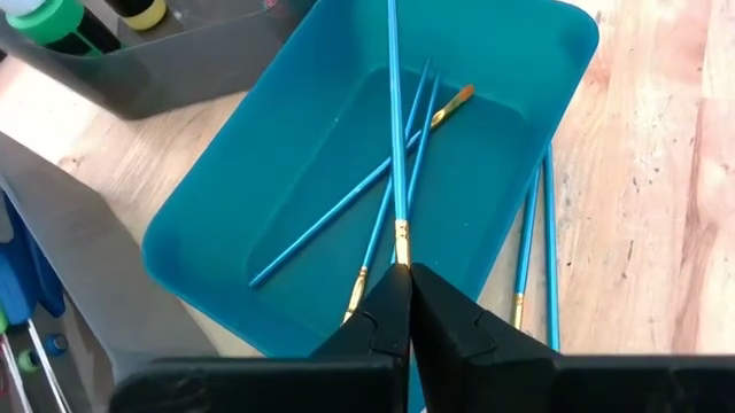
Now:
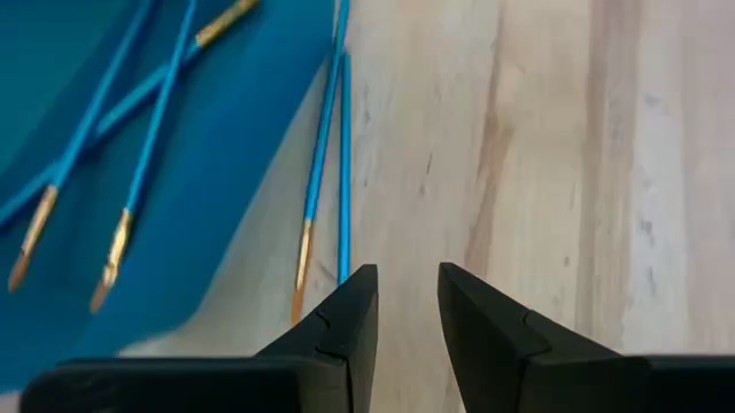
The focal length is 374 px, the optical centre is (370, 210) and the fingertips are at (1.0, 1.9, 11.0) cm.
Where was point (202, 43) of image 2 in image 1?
[434, 125]
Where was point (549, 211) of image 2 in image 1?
out of view
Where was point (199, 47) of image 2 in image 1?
[432, 127]
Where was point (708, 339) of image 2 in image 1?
out of view
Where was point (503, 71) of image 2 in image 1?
[705, 166]
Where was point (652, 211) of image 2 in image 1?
out of view
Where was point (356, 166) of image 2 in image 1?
[560, 246]
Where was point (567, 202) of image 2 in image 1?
out of view
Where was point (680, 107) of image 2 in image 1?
out of view
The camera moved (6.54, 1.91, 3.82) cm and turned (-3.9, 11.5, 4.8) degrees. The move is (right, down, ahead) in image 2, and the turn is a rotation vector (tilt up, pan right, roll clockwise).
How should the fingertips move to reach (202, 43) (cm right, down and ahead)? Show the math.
Match in image 1: (434, 125)
Lens distortion: small
With the camera's turn undone = (434, 125) rotated by (3.9, -11.5, -4.8) degrees = (350, 97)
Shift in x = 350 - 202 = 148 px
Pixels from centre = 350 - 370 = -20 px
Depth = (focal length * move right - pixels from centre * move ahead) / shift = (374 * 6.54 - (-20) * 3.82) / 148 = (2445.96 - (-76.4)) / 148 = 2522.36 / 148 = 17.0 cm
Right of the camera ~ -7.8 cm
Down from the camera ~ -7.8 cm
Offset = (right, down, depth) - fingertips = (-7.8, -7.8, 17.0) - (1.0, 1.9, 11.0) = (-8.8, -9.7, 6.0) cm
Between the fingers? no
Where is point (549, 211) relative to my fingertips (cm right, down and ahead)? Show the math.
Match in image 1: out of view, so can't triangulate
Depth by eye ~ 16.5 cm
Right of the camera = (x - centre x) * depth / focal length = (549 - 370) * 16.5 / 374 = 7.9 cm
Down from the camera = (y - centre y) * depth / focal length = (211 - 210) * 16.5 / 374 = 0.0 cm
Offset = (right, down, depth) - fingertips = (7.9, 0.0, 16.5) - (1.0, 1.9, 11.0) = (6.9, -1.9, 5.5) cm
Between the fingers? no
